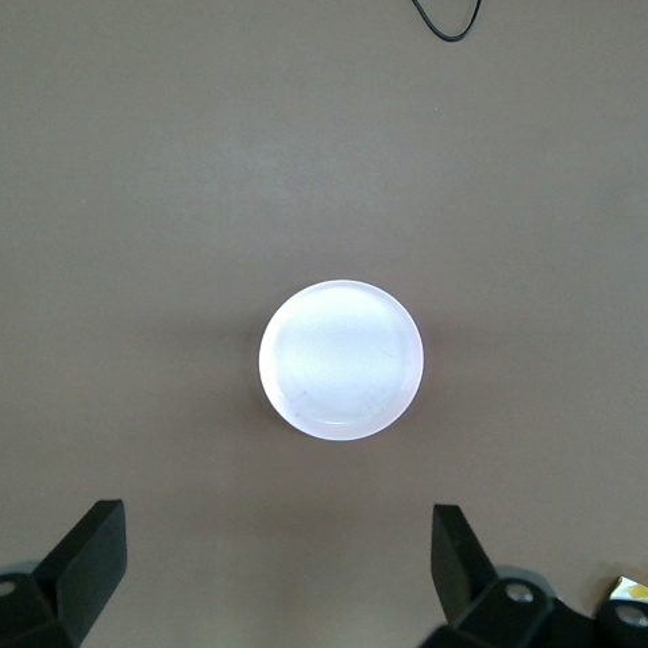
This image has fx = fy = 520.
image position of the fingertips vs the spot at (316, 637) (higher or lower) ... higher
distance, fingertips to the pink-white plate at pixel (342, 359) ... 0.440 m
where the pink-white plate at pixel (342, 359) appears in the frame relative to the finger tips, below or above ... above
